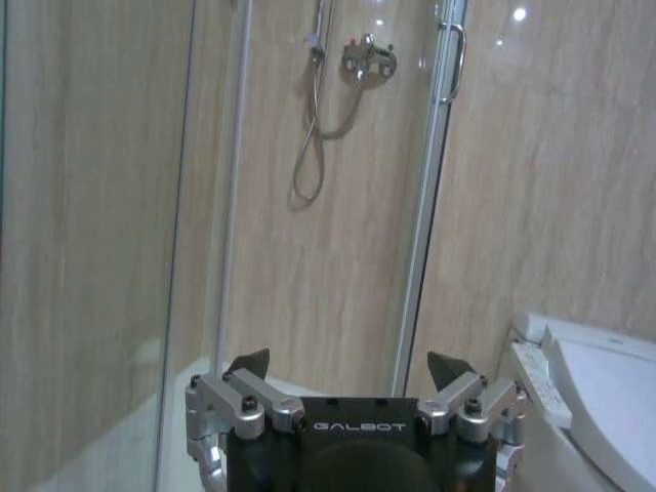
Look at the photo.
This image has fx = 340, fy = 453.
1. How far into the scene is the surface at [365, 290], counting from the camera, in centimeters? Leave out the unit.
133.1
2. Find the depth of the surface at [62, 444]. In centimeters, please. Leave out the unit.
65.0
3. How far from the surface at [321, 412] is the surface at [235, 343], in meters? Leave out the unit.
1.364
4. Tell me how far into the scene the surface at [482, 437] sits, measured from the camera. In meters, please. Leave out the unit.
0.137
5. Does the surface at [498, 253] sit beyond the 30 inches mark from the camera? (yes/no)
Yes
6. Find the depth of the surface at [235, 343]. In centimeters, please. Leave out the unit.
142.0
